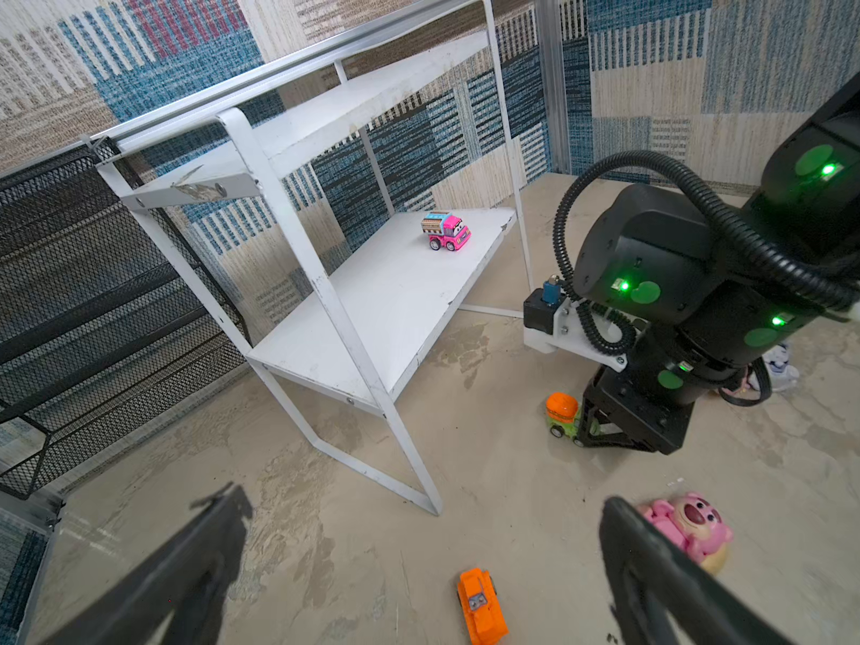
[request] Compute the x-y correction (gripper frame, no approach) needed to point the gripper at the orange car seen at (x=479, y=606). Use a full sentence.
[reply] In the wrist camera view, aligning the jaws with the orange car seen at (x=479, y=606) takes a move of 0.047m right and 0.228m down.
[request] Say whether the pink multicolour car seen at (x=445, y=230) is left of the gripper.
[reply] No.
[request] Tell me how much farther the gripper must advance to line up with the pink multicolour car seen at (x=445, y=230). Use a full sentence.
[reply] The approach depth from the fingertips to the pink multicolour car seen at (x=445, y=230) is about 0.333m.
[request] In the left-right direction, how far is the green-orange car seen at (x=561, y=413) from the fingers? Use a full sentence.
[reply] Centering the tool tip on the green-orange car seen at (x=561, y=413) calls for a sideways translation of 0.145m right.
[request] In gripper-forward terms, how far away is the green-orange car seen at (x=561, y=413) from the tips? Use a full sentence.
[reply] Along the tool axis, the green-orange car seen at (x=561, y=413) sits beyond the tool tip by 0.219m.
[request] Along the tool's pointing axis, how far past the tip is the orange car seen at (x=479, y=606)? Use a full sentence.
[reply] Counting only the direction the gripper points, the orange car seen at (x=479, y=606) is ahead of the jaw tips by 0.092m.
